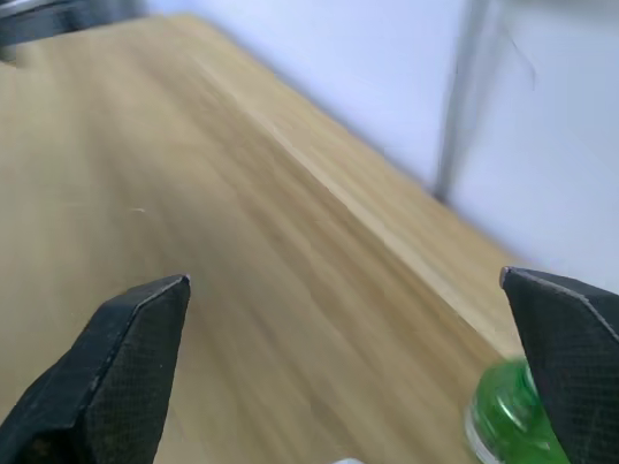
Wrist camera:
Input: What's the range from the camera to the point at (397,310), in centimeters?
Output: It's 22.7 cm away.
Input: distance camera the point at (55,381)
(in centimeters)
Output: 6.2 cm from the camera.
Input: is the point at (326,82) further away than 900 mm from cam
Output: No.
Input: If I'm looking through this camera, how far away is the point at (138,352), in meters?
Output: That's 0.073 m.
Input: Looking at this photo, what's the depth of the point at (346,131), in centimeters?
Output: Approximately 35.5 cm.
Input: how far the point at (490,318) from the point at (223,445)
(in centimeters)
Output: My estimate is 13.9 cm.
